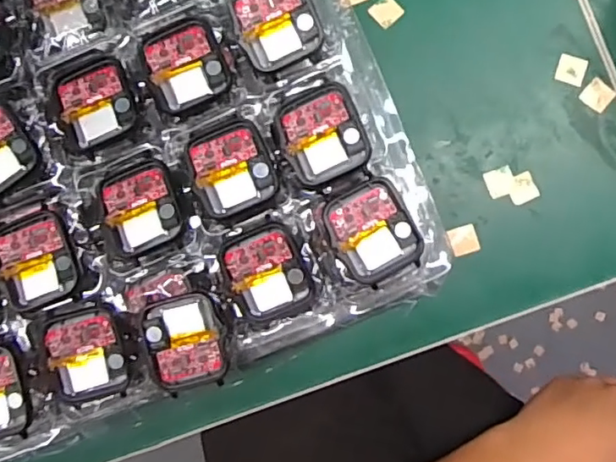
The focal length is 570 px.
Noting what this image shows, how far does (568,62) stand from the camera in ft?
1.056

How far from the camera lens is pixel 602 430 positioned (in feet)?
1.335

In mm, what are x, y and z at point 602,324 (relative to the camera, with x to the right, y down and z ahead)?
(515, 164, 1001)

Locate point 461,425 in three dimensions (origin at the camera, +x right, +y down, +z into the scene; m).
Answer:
(0.127, 0.160, 0.471)

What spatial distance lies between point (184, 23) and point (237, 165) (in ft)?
0.248

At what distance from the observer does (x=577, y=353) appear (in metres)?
0.995

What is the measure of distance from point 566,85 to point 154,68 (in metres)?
0.225

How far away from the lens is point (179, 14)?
0.280 meters

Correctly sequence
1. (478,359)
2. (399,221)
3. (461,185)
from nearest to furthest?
(399,221) < (461,185) < (478,359)

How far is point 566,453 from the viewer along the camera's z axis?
15.92 inches

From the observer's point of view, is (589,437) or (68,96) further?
(589,437)

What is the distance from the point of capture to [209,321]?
27.1 centimetres

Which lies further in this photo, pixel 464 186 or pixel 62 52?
pixel 464 186

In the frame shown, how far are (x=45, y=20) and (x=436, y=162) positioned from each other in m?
0.217

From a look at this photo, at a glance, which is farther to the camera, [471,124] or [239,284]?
[471,124]

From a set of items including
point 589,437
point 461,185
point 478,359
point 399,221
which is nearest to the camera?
point 399,221

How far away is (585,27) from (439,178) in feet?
0.392

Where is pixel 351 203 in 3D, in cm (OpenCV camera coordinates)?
(2.0, -1.3, 26.4)

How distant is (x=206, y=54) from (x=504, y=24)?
0.174 meters

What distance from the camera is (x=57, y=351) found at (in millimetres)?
266

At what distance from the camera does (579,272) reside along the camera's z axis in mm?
322

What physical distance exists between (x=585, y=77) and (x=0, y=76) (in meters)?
0.309

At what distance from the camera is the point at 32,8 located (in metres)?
0.286
